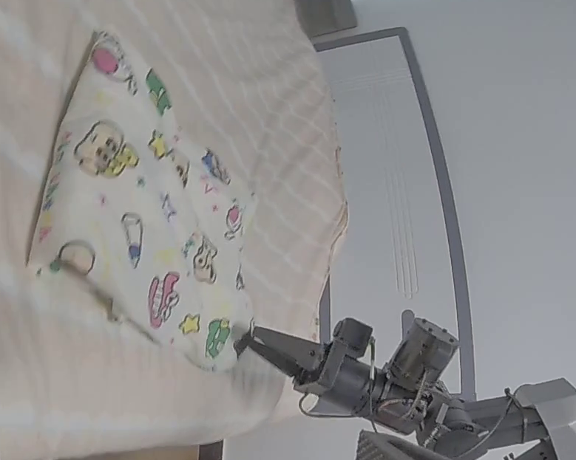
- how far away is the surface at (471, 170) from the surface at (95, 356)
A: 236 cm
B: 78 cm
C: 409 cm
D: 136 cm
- D
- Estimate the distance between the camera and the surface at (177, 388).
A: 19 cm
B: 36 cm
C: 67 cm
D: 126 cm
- B
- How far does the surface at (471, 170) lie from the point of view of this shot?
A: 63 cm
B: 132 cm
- B
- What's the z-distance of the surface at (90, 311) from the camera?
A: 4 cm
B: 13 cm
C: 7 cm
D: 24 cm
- D
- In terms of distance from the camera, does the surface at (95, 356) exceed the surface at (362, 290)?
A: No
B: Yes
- A
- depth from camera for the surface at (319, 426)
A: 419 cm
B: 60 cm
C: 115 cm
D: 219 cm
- C
